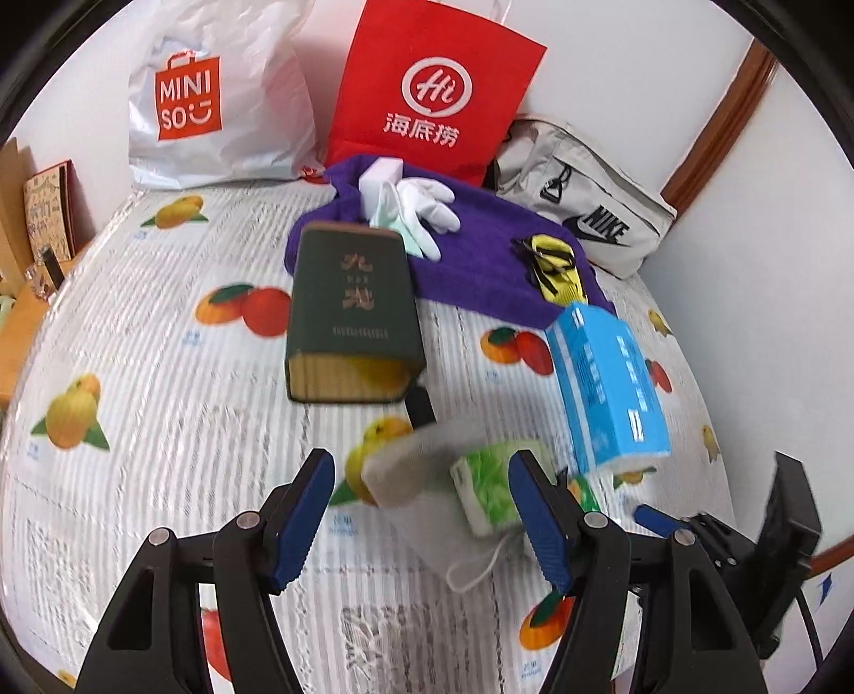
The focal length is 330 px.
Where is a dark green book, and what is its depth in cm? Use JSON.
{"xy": [350, 315], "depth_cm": 18.2}
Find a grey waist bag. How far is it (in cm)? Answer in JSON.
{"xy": [582, 214], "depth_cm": 41.1}
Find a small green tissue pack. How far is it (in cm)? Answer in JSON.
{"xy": [494, 483], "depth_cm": 19.5}
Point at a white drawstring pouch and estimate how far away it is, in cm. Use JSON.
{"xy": [454, 534], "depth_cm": 19.5}
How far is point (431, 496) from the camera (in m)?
0.206
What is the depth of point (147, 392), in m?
0.170
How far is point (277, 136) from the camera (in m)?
0.273
